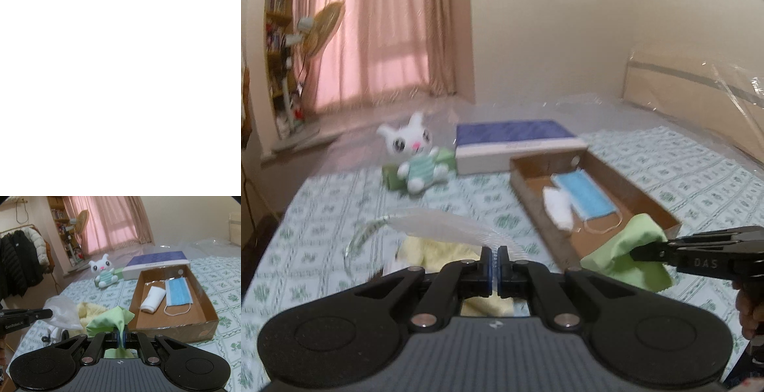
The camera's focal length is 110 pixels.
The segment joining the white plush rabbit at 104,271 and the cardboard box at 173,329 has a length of 18.8 inches.
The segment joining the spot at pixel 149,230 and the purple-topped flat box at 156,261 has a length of 45.1 inches.
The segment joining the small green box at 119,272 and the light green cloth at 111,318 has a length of 21.3 inches.
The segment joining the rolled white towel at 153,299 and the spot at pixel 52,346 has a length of 13.2 inches.
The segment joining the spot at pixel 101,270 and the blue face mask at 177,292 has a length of 15.6 inches.
